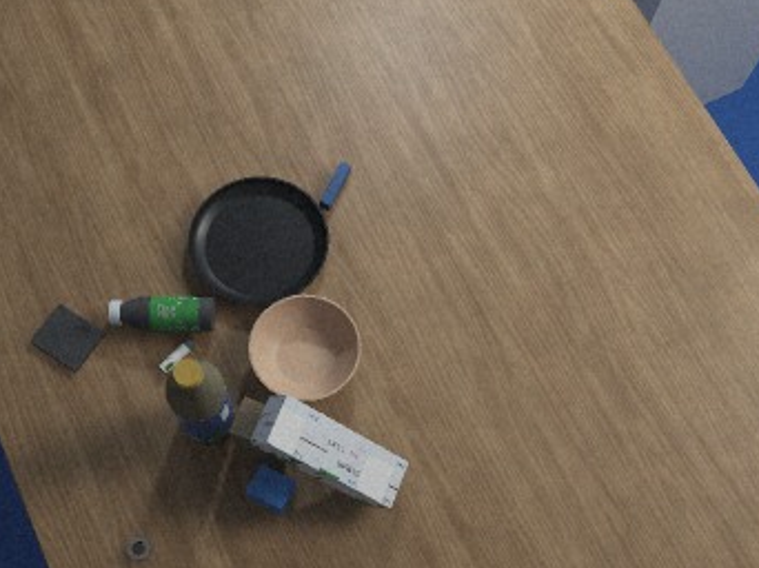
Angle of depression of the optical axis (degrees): 68
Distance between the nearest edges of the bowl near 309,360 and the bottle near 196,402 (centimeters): 4.2
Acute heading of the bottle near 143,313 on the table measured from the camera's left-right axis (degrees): 0
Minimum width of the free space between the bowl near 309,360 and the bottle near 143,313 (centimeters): 5.2
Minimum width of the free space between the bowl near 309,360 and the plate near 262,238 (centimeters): 1.2
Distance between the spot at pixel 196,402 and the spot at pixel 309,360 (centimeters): 21.7
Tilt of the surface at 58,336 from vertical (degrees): 89
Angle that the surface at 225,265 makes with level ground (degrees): 1
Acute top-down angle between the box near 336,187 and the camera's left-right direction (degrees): 65
